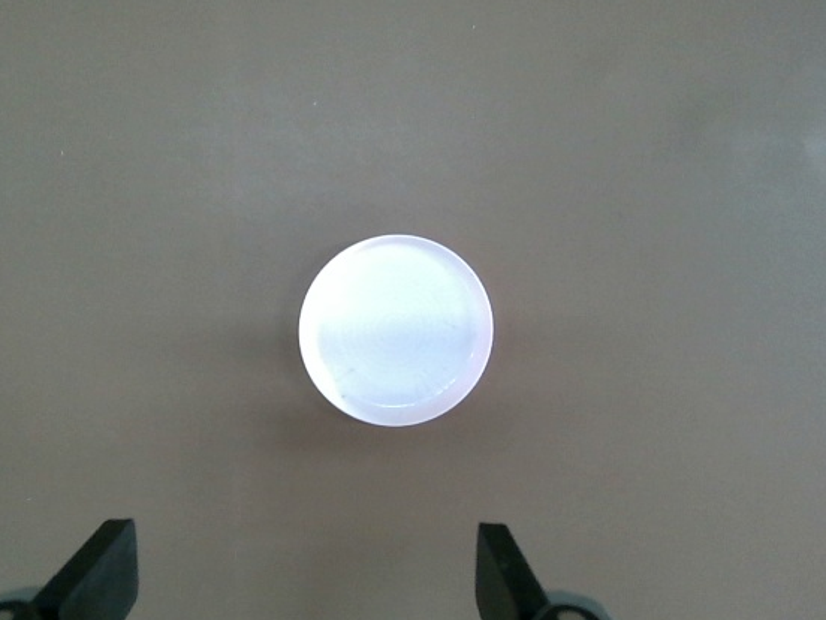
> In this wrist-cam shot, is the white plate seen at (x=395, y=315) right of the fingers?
Yes
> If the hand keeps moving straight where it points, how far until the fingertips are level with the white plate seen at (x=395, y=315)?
405 mm along the approach axis.
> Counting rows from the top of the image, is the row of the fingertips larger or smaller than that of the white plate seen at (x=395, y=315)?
The row number is larger for the fingertips.
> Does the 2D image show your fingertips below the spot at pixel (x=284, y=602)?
No.
